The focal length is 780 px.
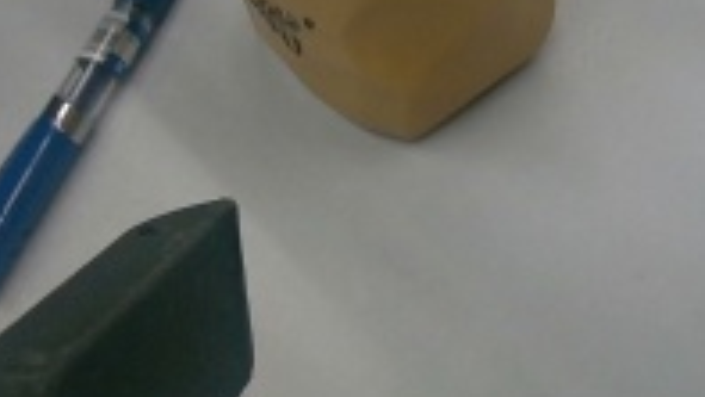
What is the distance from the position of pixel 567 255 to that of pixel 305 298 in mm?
58

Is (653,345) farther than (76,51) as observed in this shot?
No

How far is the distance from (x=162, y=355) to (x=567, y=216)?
0.114 m

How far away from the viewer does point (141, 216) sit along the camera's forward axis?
0.648 feet

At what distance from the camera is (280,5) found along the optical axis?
167mm

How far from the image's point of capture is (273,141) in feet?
0.660

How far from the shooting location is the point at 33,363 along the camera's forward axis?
68mm

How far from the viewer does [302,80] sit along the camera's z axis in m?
0.195

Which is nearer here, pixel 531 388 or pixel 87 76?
pixel 531 388

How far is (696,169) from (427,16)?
74 mm

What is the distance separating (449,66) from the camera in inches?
6.64

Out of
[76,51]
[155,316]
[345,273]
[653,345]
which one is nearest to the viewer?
[155,316]

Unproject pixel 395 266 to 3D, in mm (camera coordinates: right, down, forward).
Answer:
(10, 15, 176)

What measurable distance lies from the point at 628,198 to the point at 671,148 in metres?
0.018

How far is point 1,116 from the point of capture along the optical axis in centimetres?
22.3

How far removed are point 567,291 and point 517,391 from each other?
0.025 metres

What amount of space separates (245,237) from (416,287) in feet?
0.140

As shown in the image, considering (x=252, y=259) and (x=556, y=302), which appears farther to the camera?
(x=252, y=259)

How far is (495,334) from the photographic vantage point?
163 millimetres

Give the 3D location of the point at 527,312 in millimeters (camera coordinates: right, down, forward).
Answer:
(38, 25, 164)

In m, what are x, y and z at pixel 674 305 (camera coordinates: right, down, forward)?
(0.068, 0.023, 0.157)

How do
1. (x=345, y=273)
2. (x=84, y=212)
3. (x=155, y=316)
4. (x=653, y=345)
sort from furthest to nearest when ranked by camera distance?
1. (x=84, y=212)
2. (x=345, y=273)
3. (x=653, y=345)
4. (x=155, y=316)

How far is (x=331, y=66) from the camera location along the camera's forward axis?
0.568 feet
